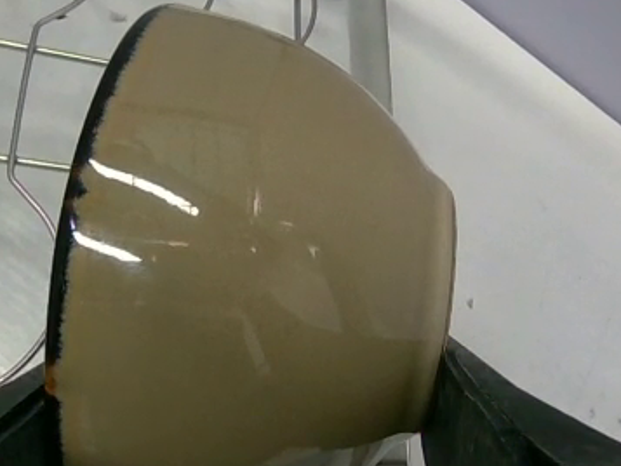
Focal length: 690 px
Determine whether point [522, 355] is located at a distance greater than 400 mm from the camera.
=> Nope
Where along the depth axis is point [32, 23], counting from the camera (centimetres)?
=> 27.7
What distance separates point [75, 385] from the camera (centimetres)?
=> 9.1
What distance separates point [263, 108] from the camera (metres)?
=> 0.106
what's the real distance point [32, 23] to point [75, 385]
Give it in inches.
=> 9.0
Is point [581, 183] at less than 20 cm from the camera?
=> Nope
